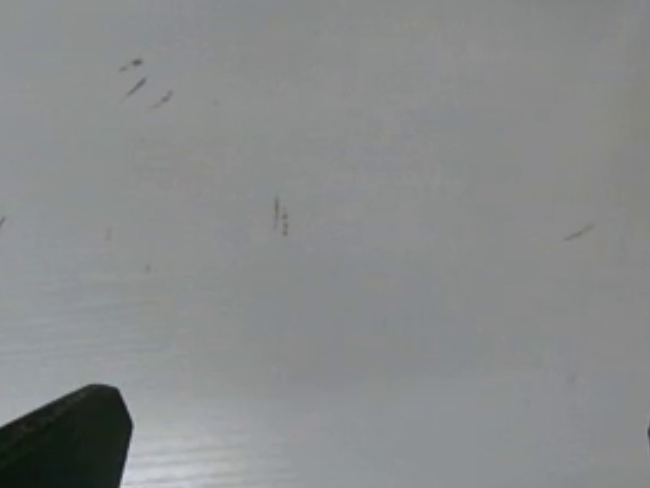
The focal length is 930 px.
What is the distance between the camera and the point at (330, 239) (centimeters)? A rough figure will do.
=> 38 cm.
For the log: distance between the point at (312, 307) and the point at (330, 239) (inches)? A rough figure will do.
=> 1 in.
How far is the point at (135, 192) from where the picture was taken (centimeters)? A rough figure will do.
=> 40 cm.
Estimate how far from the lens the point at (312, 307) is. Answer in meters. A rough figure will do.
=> 0.37 m.
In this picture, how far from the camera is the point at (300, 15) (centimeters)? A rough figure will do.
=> 41 cm.
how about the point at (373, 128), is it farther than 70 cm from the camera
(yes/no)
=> No.
